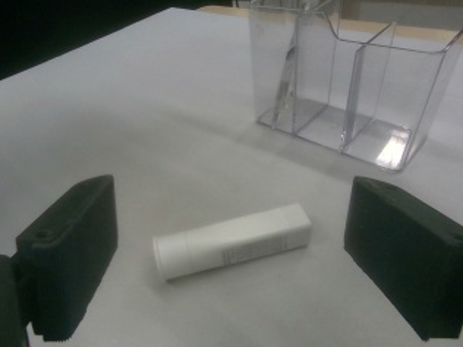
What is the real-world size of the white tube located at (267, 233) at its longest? 87 mm
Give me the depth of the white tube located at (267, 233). 176 mm
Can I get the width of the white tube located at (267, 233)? 23 mm
